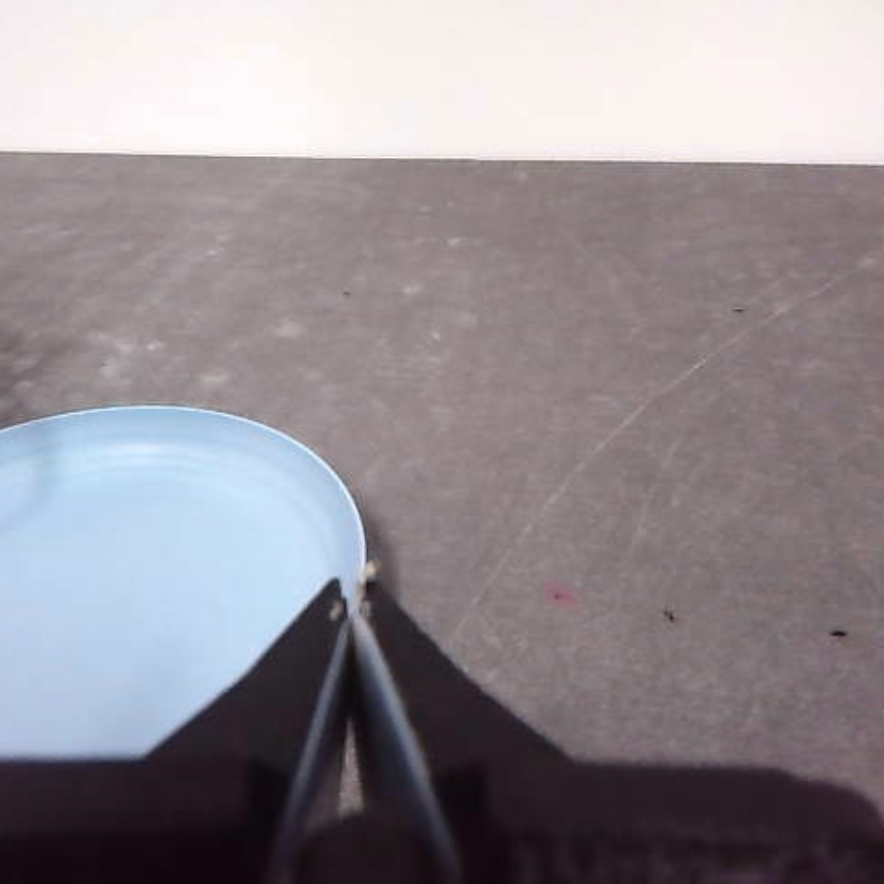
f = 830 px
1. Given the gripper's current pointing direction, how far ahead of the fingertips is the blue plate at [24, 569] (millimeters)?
163 mm
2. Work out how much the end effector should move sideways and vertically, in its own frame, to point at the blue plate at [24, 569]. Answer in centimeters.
12.4 cm to the left, 8.9 cm down
